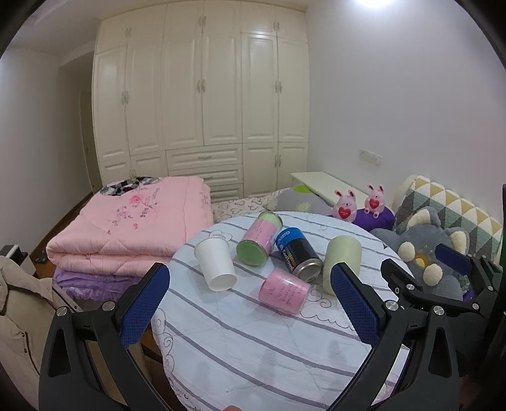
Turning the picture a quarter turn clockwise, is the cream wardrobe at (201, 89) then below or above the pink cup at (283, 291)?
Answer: above
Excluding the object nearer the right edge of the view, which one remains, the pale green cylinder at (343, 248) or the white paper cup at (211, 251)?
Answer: the white paper cup
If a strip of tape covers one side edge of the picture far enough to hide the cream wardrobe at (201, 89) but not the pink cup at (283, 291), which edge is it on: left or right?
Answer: left
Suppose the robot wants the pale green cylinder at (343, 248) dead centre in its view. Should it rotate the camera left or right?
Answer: right
